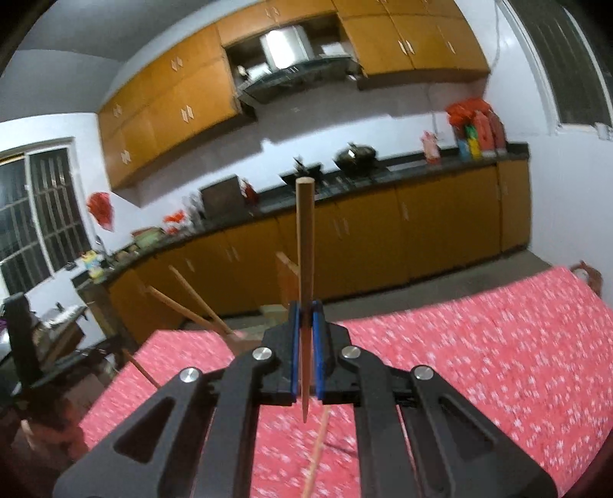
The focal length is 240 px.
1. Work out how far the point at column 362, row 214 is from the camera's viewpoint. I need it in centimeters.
137.7
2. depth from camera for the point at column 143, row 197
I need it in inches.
84.6
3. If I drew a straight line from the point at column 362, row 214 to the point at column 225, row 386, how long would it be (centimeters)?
138.9
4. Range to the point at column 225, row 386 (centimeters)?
6.1
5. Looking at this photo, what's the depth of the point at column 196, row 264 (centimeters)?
164.8
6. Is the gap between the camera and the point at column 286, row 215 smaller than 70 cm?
nope
